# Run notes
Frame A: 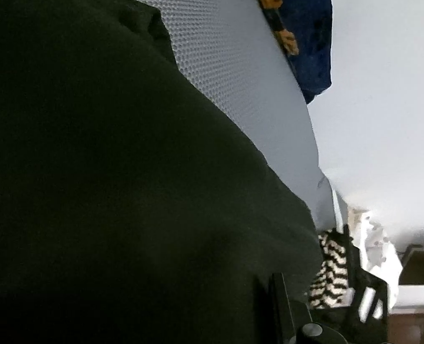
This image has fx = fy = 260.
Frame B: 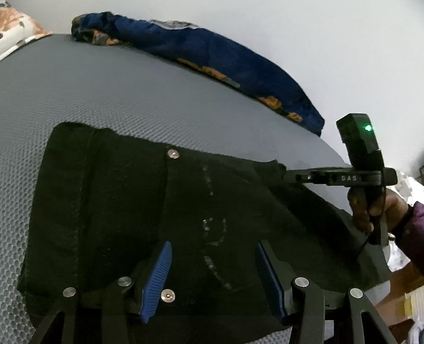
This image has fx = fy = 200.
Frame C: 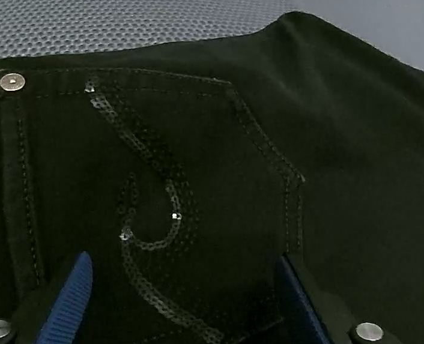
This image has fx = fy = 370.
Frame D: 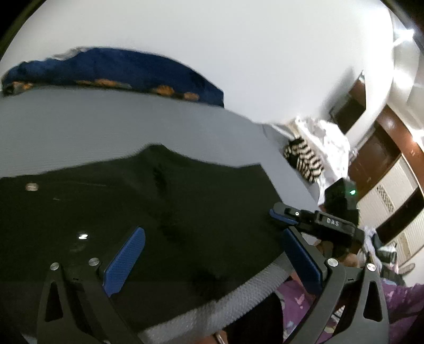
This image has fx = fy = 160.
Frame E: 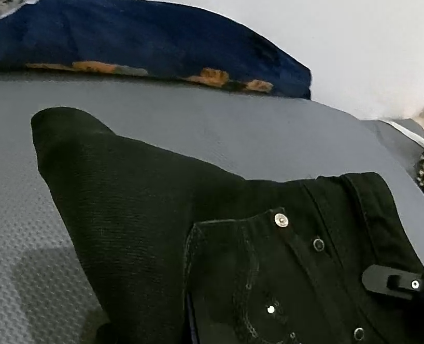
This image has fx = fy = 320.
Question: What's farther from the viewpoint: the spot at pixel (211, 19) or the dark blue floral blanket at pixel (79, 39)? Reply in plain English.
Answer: The spot at pixel (211, 19) is deeper.

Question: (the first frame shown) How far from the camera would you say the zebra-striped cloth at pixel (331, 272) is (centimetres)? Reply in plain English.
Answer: Somewhere near 69.0cm.

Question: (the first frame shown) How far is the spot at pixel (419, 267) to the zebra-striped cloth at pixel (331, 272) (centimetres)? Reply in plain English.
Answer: It's about 128.3cm.

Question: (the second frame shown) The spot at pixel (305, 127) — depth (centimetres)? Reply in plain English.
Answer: I'd estimate 59.7cm.

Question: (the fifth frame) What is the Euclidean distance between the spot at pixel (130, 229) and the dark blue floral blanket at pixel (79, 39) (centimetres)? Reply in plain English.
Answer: ~36.8cm

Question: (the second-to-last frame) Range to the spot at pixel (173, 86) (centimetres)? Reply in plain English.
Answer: Estimated at 42.9cm.

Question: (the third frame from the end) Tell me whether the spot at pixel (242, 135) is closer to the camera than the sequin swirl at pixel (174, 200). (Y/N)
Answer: N

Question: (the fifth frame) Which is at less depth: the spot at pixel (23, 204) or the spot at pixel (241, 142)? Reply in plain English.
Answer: The nearer one is the spot at pixel (23, 204).

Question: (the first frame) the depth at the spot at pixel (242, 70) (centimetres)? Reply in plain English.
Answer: Approximately 29.3cm.

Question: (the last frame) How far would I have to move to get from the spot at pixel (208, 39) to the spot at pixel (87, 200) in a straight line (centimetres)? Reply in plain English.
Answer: My estimate is 43.5cm.

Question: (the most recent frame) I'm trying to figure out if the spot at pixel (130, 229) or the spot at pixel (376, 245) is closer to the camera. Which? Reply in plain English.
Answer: The spot at pixel (130, 229) is in front.

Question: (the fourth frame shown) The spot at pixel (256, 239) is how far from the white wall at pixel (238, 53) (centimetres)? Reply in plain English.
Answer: Straight line: 63.6cm.

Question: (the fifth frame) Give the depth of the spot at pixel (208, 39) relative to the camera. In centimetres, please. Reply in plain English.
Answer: The camera is 46.7cm from the spot at pixel (208, 39).

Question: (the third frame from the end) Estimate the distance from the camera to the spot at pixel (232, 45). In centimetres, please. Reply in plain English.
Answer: Close to 20.3cm.

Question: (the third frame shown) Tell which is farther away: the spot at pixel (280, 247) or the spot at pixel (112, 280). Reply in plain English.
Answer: Probably the spot at pixel (280, 247).

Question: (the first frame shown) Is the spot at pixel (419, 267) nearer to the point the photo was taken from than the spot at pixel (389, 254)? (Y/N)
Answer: N

